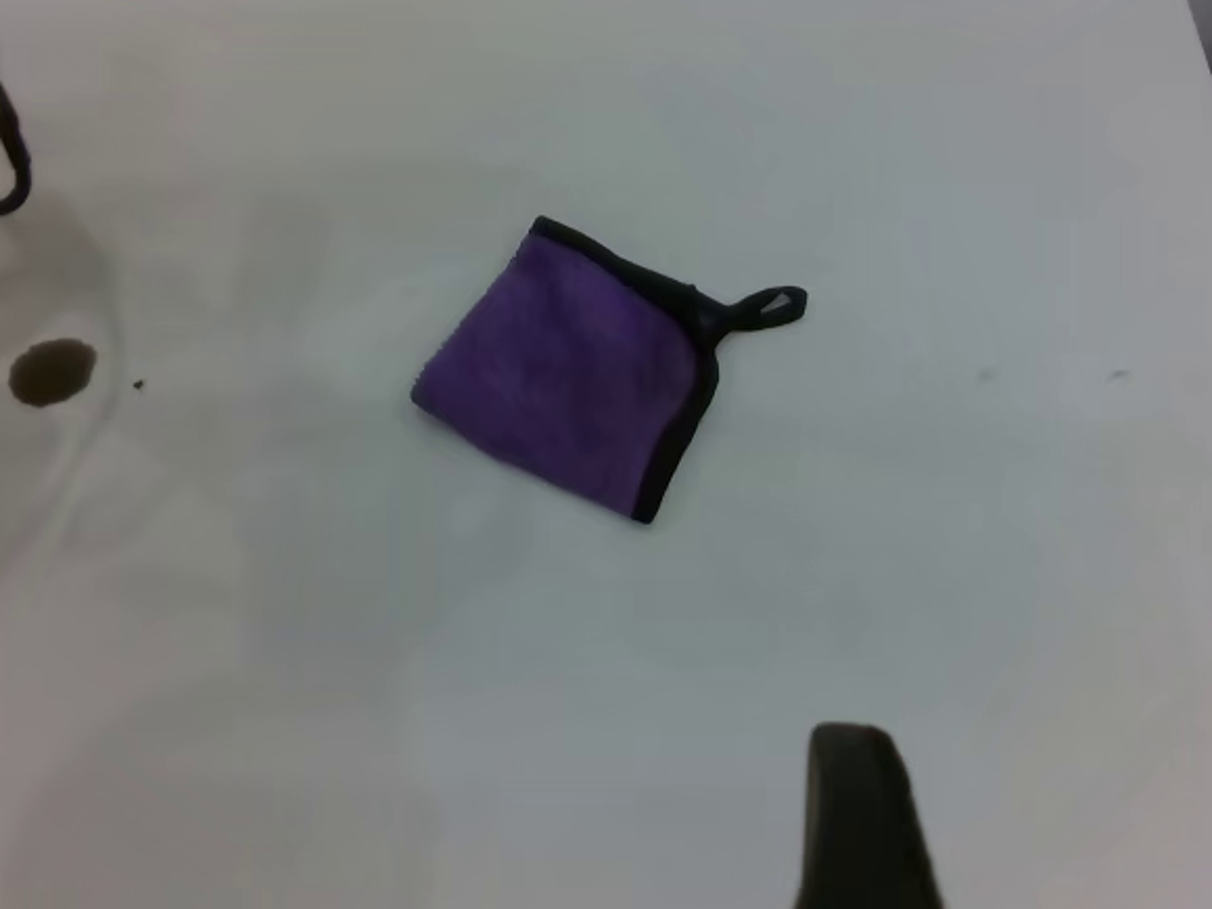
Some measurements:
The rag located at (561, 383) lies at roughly 55 centimetres from the camera.
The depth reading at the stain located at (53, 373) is 55 centimetres.
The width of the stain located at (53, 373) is 4 centimetres.
